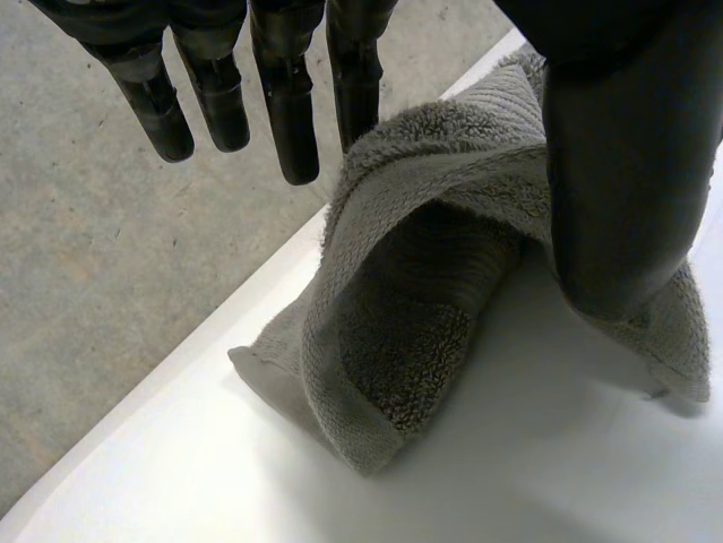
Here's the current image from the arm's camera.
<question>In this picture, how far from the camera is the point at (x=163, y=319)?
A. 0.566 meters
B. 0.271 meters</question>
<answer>A</answer>
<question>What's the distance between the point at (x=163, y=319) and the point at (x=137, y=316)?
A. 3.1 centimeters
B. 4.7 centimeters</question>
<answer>A</answer>
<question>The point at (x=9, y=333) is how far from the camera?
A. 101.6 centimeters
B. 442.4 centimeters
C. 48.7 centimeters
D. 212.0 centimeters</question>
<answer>C</answer>
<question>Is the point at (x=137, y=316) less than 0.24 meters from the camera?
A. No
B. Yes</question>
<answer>A</answer>
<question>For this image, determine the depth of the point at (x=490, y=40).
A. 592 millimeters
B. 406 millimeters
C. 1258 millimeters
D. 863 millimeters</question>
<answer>D</answer>
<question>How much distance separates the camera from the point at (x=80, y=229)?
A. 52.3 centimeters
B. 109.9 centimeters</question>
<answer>A</answer>
